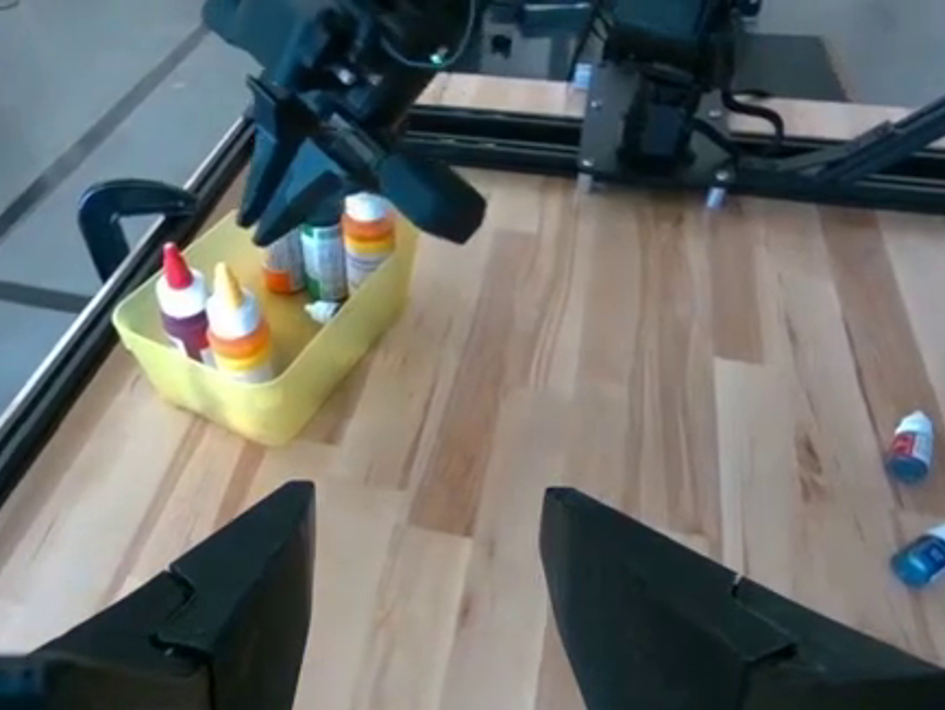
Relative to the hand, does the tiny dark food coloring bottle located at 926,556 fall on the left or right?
Right.
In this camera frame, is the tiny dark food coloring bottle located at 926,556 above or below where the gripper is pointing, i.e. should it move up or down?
Down.
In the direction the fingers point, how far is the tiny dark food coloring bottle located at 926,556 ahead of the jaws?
0.210m.
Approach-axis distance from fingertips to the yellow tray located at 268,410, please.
0.288m.
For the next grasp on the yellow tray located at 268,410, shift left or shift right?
Left.
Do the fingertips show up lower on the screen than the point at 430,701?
No.
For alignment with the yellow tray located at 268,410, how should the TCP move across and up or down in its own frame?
Left 0.074m, down 0.091m.
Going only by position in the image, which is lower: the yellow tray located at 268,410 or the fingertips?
The fingertips.
